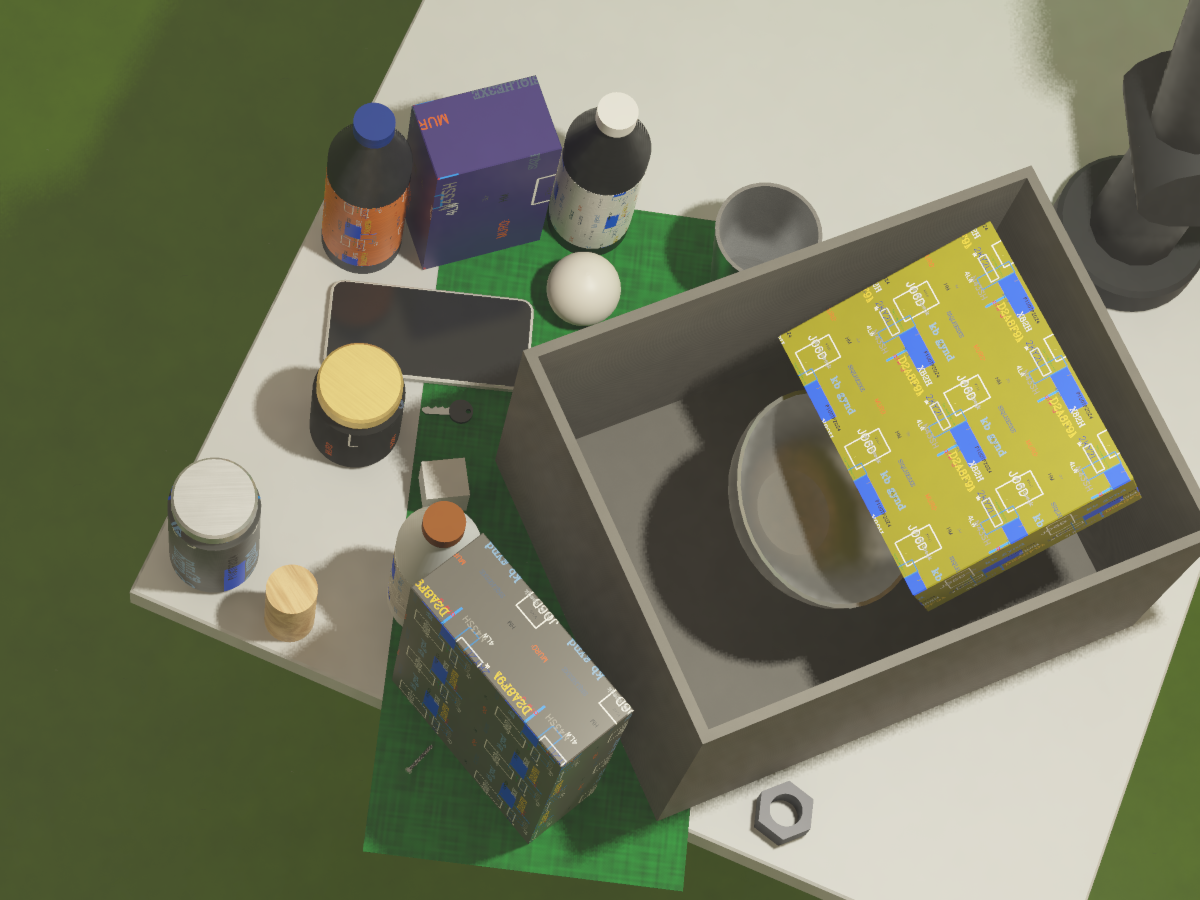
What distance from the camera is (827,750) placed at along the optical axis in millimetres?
2224

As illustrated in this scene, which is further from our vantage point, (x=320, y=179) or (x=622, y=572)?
(x=320, y=179)

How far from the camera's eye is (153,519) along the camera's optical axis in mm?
2901

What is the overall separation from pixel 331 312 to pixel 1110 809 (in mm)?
693

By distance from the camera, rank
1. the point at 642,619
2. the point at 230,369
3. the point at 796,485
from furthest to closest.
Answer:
the point at 230,369
the point at 796,485
the point at 642,619

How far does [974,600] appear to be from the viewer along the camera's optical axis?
2.279 meters

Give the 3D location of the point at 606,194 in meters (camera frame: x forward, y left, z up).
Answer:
(2.237, -0.005, 0.190)

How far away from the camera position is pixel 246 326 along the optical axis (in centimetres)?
298.1

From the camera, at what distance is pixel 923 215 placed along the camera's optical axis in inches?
84.36

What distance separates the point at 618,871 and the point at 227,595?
350 mm

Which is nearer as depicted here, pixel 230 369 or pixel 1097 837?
pixel 1097 837

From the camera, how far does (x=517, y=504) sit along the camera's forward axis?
2.255m

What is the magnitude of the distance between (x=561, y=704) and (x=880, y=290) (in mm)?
374

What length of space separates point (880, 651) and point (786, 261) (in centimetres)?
32.5

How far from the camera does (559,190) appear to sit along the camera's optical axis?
2.279 metres

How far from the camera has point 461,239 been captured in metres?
2.288

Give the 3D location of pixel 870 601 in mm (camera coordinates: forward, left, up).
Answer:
(2132, -191, -107)
